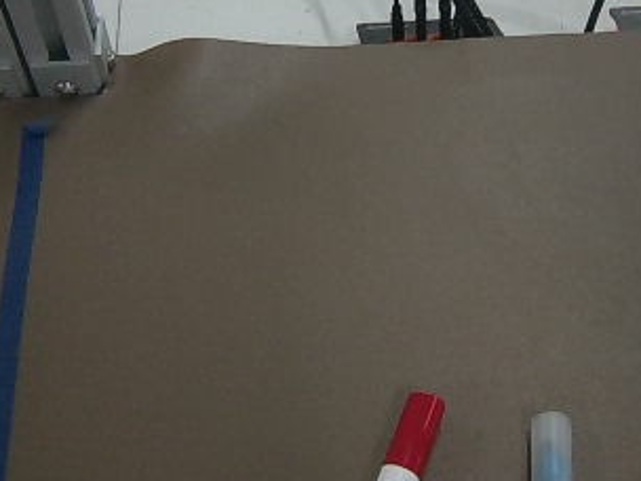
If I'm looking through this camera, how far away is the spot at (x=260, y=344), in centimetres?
40.9
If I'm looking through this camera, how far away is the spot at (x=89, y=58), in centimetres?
46.4
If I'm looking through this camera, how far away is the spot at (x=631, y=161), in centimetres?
45.8
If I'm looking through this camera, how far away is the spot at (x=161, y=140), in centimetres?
47.0
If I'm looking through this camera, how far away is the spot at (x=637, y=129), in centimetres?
46.9
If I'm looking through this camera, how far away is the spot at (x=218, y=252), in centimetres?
43.5
